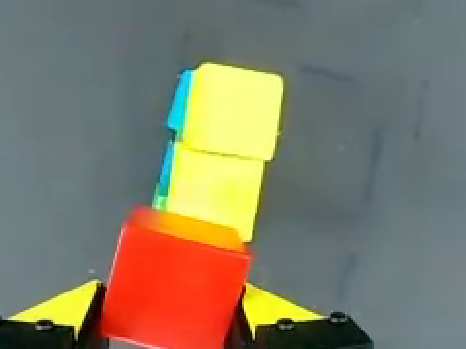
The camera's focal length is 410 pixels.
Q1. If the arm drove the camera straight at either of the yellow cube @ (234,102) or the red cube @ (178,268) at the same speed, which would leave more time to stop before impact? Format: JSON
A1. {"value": "the yellow cube"}

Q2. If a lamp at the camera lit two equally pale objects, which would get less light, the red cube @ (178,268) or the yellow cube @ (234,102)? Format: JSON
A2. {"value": "the yellow cube"}

